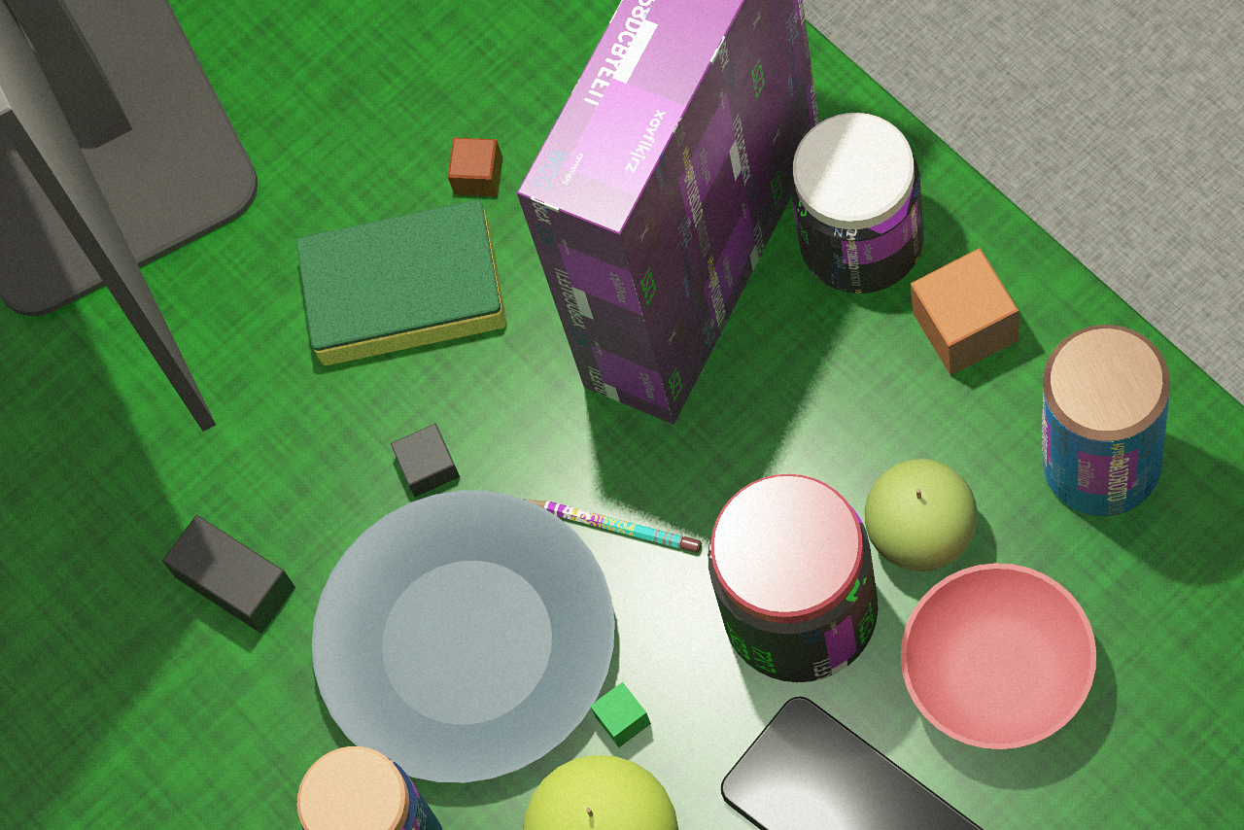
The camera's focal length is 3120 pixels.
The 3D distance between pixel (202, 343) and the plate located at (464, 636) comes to 0.25 m.
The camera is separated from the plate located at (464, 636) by 1.74 m.
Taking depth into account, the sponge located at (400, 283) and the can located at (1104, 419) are 0.43 m apart.
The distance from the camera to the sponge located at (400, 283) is 1.80 m.
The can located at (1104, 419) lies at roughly 1.62 m from the camera.
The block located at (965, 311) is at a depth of 1.74 m.
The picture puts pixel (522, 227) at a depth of 1.84 m.
